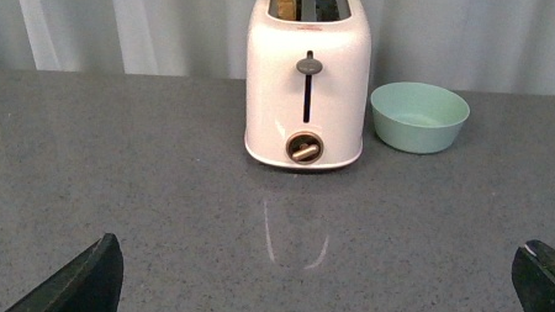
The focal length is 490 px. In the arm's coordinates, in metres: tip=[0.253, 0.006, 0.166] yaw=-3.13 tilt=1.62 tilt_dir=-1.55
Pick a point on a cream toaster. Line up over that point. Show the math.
Cream toaster: at (307, 64)
Where the gripper would land: below the picture
Error right in the picture ≈ 0.027 m
Error up in the picture ≈ 0.360 m
Picture right, in the arm's axes = (cos(yaw), sin(yaw)) = (cos(-3.13), sin(-3.13)) = (-1.000, -0.012)
Picture up, in the arm's axes = (-sin(yaw), cos(yaw)) = (0.012, -1.000)
Move = error right × picture right + error up × picture up = 0.027 × (-1.000, -0.012) + 0.360 × (0.012, -1.000) = (-0.023, -0.360) m
New position = tip + move = (0.253, 0.006) + (-0.023, -0.360) = (0.230, -0.354) m
Distance to move = √((-0.023)² + (-0.360)²) = 0.361 m
Already lined up (within 0.02 m)? 0.361 ≥ 0.02, so no
